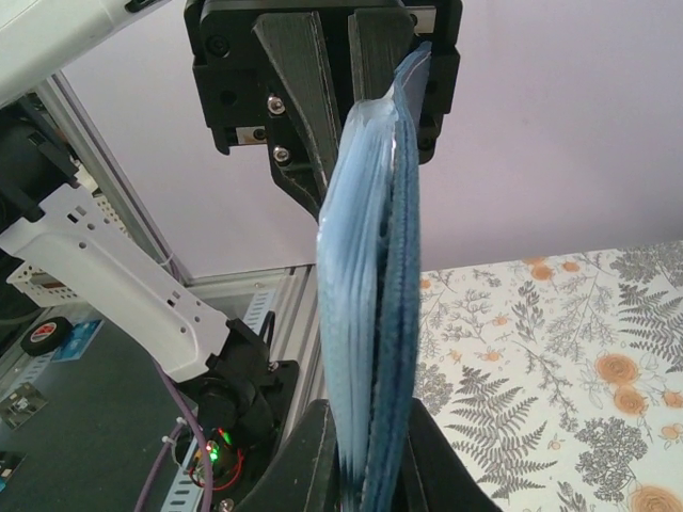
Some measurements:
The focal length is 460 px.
Measured from the camera, the surface at 426,170 is 25 inches away.
Of the surface at 575,314 and the surface at 238,95, the one with the larger depth is the surface at 575,314.
Relative to the camera, the surface at 245,67 sits at a depth of 6 inches.
